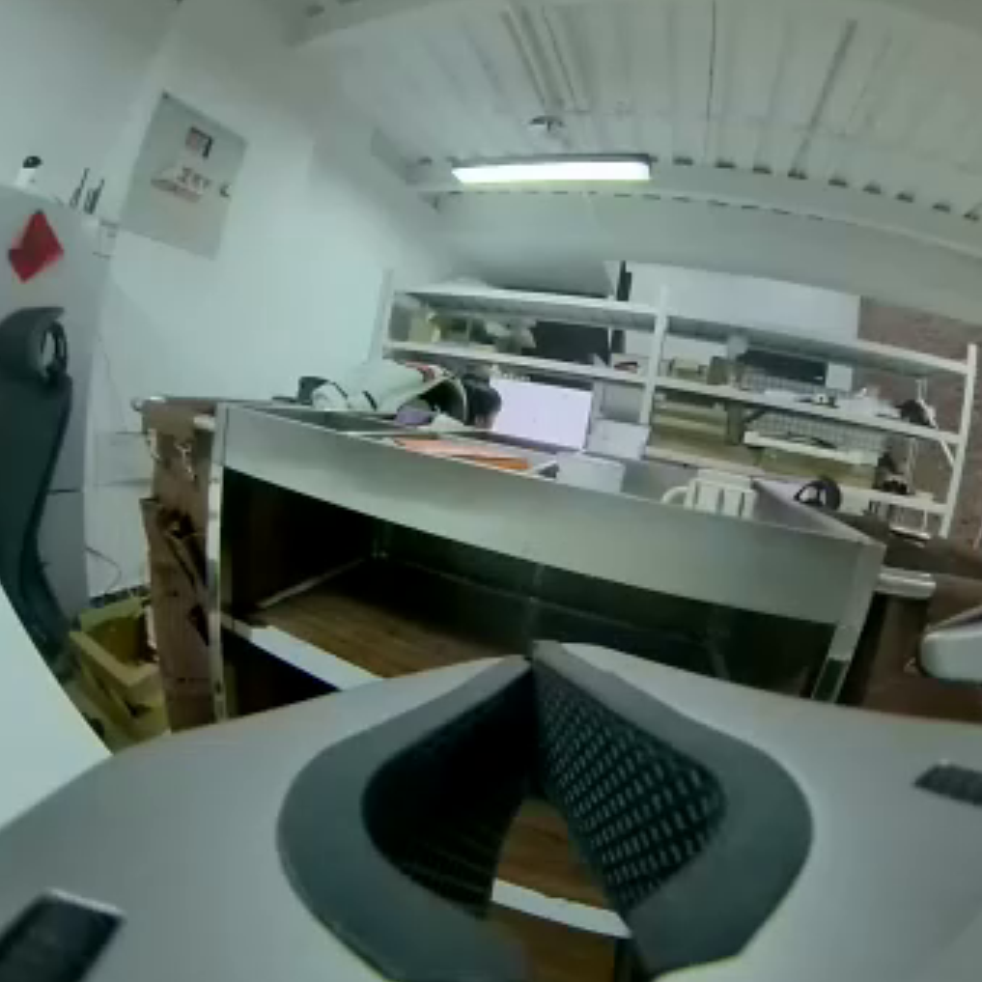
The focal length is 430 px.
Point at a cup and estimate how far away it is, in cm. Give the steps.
Location: (725, 493)
Opposite edges: (681, 485), (755, 499)
Span in pixels = sqrt((755 - 681)^2 + (499 - 485)^2) = 75 px
True span: about 7.9 cm
Distance from the camera = focal length * true span / span in pixels = 430 * 7.9 / 75 = 45.3 cm
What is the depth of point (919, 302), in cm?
250.4
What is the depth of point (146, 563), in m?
1.50
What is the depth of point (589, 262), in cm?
350.7
